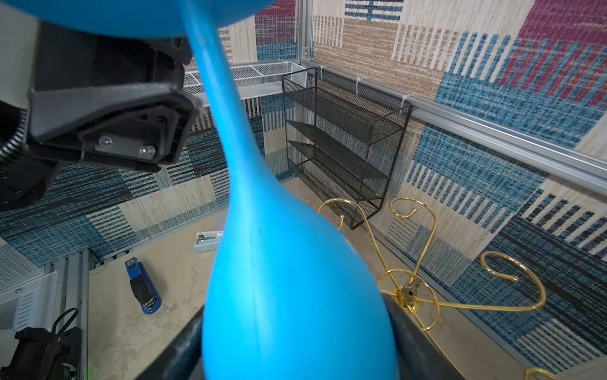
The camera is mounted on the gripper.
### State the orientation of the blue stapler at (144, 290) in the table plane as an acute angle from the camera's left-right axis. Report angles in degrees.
45 degrees

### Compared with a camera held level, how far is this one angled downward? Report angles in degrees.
40 degrees

